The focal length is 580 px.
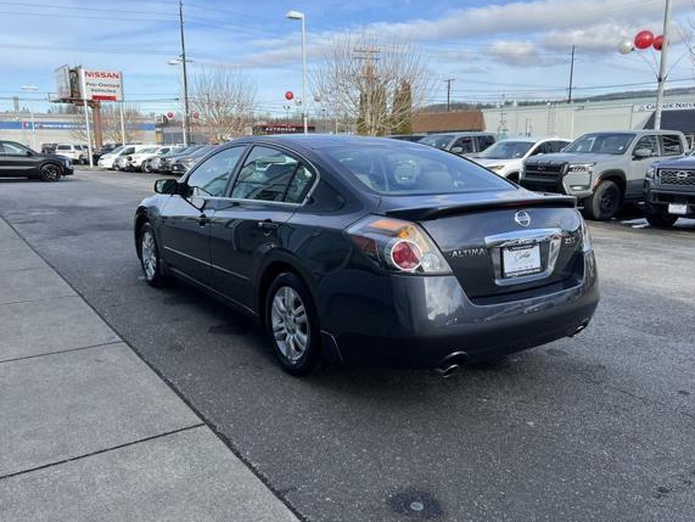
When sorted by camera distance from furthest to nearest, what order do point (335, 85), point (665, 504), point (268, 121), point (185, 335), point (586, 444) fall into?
point (268, 121), point (335, 85), point (185, 335), point (586, 444), point (665, 504)

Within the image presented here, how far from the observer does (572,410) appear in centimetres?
343

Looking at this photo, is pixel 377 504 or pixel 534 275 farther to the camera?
pixel 534 275

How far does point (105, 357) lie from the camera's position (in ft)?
14.0

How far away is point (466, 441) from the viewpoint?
10.1ft

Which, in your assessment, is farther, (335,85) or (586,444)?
(335,85)

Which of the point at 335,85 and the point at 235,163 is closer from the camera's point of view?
the point at 235,163

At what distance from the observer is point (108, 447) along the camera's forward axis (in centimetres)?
304

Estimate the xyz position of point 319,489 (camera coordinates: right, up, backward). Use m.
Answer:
(-0.13, -1.04, -2.67)

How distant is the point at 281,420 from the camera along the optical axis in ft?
10.9

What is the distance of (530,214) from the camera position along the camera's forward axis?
3.42m

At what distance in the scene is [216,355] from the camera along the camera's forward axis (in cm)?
430

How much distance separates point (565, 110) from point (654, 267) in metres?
49.8

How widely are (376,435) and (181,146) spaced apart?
36.1 m

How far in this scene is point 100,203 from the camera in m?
15.0

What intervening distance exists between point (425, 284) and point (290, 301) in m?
1.12

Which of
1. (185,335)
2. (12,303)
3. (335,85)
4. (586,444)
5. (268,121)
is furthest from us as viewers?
(268,121)

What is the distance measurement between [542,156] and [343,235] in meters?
10.8

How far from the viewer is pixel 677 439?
3.09 m

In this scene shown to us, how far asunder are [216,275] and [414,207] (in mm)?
2103

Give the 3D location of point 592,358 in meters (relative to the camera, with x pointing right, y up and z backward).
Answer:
(1.78, -0.71, -4.23)

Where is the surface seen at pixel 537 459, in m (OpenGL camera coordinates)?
(0.95, -0.99, -2.91)

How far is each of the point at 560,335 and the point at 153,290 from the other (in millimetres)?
4244
